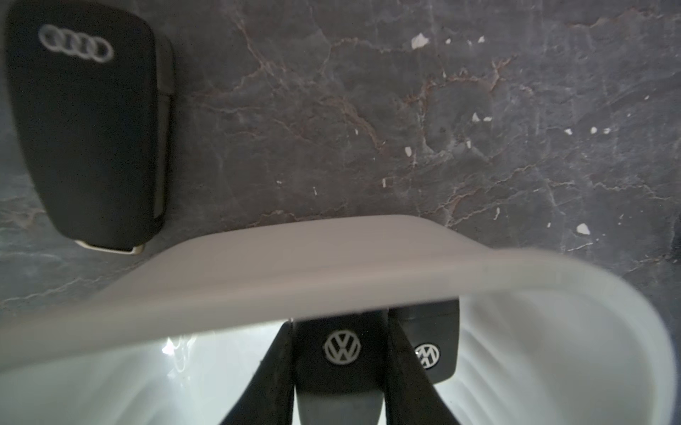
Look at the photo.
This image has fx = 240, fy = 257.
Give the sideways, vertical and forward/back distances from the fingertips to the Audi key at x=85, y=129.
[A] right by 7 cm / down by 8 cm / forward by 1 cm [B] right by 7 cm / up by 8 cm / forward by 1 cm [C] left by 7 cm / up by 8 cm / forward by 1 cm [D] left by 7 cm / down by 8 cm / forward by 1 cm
C
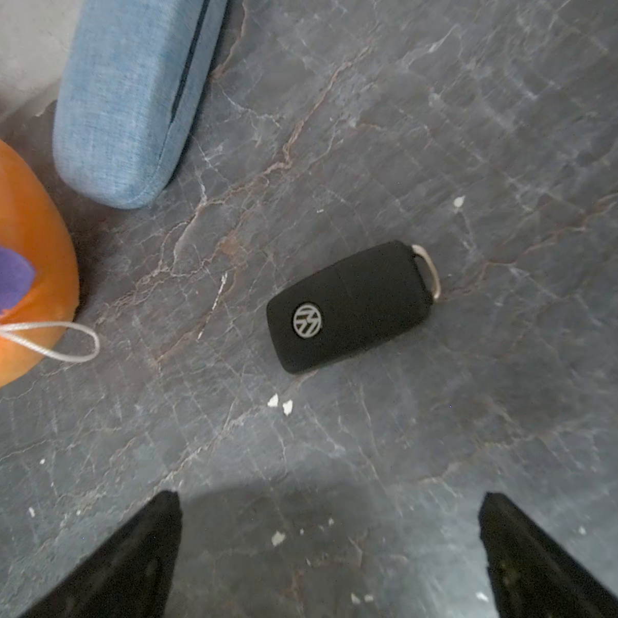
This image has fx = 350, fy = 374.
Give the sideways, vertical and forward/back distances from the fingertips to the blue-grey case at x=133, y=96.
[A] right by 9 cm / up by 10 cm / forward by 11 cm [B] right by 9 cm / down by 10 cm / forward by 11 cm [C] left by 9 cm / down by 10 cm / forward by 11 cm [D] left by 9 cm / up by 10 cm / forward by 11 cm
D
